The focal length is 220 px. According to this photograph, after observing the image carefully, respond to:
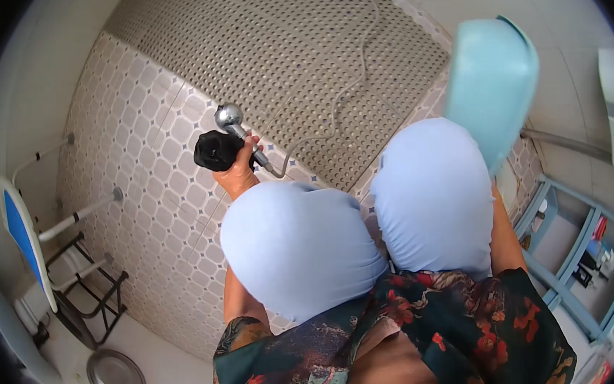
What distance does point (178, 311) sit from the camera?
2.546 feet

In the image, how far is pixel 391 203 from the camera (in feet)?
0.695

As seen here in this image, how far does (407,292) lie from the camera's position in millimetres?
234

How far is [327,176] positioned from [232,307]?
43.0cm

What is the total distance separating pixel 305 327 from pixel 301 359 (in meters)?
0.036

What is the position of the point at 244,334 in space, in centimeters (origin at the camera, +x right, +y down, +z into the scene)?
(-9.1, 20.5, 26.8)

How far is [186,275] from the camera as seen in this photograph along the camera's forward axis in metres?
0.722

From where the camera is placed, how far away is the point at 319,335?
0.635 ft

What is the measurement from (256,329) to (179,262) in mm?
587

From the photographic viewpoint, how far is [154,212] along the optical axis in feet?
2.132

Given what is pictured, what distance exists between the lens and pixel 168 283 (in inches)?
28.84

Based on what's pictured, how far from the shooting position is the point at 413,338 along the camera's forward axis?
0.150 meters

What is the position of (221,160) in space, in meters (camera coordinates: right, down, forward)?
(-0.130, -0.048, 0.320)

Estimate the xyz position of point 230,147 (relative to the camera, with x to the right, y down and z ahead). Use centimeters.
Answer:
(-11.6, -6.8, 32.1)

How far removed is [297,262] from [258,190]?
0.073 meters

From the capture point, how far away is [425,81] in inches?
20.96
